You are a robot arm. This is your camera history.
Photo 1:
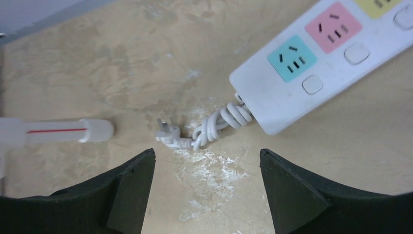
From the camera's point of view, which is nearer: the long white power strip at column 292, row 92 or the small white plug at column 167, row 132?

long white power strip

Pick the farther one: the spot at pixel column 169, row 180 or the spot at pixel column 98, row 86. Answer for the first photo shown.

spot at pixel column 98, row 86

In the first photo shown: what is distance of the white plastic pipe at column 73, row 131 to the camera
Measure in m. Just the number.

0.271

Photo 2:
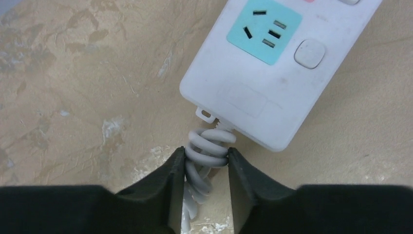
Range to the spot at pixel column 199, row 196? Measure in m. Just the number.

0.152

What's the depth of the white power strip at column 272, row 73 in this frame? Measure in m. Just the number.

0.127

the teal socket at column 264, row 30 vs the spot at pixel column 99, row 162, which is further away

spot at pixel column 99, row 162

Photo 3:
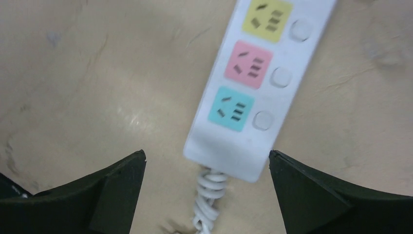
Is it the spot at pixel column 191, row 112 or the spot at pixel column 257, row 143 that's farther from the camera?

spot at pixel column 191, row 112

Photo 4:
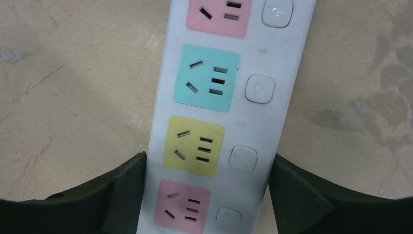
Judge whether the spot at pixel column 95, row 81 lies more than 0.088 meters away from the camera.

yes

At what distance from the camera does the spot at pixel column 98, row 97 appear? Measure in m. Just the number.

0.162

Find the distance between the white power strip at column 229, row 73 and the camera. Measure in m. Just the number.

0.112

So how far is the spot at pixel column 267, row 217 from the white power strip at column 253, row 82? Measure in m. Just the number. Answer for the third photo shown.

0.154

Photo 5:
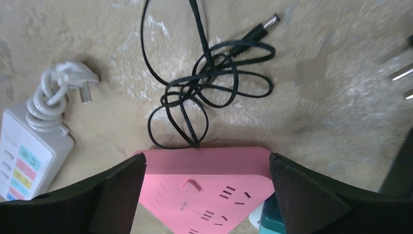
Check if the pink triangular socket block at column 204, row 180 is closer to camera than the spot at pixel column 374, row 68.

no

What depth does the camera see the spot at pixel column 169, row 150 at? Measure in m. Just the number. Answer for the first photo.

0.292

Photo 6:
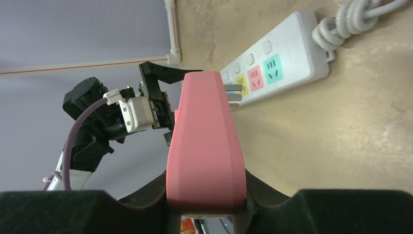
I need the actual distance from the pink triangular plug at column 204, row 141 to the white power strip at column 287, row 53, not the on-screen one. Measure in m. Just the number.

0.204

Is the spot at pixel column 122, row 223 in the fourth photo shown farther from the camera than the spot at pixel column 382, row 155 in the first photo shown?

no

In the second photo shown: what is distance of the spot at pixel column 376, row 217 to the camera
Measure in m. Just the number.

0.031

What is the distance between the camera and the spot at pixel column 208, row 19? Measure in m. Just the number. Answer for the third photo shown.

0.211

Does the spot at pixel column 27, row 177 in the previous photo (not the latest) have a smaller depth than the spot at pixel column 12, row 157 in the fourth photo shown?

no

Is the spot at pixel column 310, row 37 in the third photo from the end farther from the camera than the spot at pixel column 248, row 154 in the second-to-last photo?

no

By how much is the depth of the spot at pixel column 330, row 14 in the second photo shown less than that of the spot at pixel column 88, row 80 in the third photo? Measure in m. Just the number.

0.109

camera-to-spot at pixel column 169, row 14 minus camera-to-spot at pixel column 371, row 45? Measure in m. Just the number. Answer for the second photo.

0.023

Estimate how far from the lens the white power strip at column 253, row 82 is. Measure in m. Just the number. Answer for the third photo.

0.188

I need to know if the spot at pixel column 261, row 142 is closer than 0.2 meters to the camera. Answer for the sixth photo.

no

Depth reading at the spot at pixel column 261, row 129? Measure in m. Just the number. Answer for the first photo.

0.240

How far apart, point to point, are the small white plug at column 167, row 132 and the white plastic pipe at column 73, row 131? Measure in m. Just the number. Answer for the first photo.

0.122

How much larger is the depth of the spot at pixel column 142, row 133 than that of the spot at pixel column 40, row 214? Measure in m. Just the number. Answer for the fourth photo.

0.112

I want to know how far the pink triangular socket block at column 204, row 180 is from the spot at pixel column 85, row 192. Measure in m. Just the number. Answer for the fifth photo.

0.097

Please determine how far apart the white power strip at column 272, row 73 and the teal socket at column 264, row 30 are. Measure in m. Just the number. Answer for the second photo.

0.026

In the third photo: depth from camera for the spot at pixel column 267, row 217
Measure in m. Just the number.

0.239

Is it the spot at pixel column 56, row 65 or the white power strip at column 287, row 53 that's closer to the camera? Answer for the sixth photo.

white power strip at column 287, row 53

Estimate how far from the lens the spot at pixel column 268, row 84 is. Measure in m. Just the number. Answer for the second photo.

0.128

